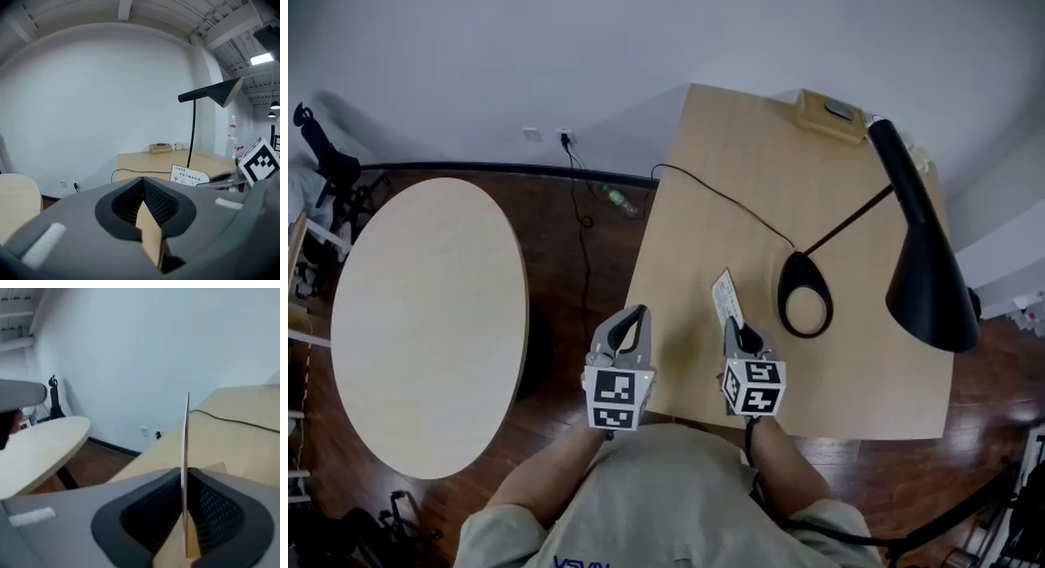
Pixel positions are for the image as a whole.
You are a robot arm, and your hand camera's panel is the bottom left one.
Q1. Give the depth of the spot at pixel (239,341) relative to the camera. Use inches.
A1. 21.0 in from the camera.

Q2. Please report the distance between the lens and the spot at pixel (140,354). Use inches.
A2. The depth is 41.0 in.

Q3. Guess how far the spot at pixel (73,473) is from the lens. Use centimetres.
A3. 206.9 cm, roughly.

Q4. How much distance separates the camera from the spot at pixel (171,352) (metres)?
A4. I'd say 0.850 m.

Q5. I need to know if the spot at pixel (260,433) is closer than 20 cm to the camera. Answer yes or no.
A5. no

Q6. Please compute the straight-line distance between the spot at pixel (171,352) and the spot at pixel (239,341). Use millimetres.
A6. Straight line: 443 mm.

